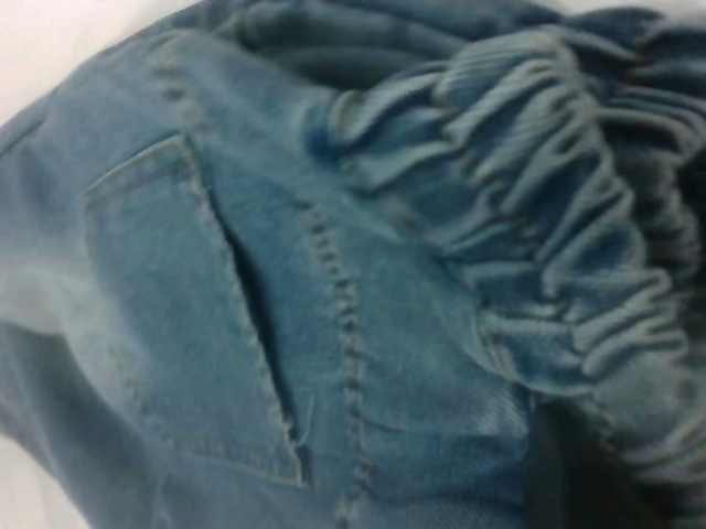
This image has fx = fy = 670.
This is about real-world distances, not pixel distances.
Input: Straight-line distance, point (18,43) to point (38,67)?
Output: About 1.9 centimeters
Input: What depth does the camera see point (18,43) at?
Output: About 29.9 centimeters
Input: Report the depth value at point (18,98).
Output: About 30.9 centimeters
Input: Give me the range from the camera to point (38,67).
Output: About 29.2 centimeters
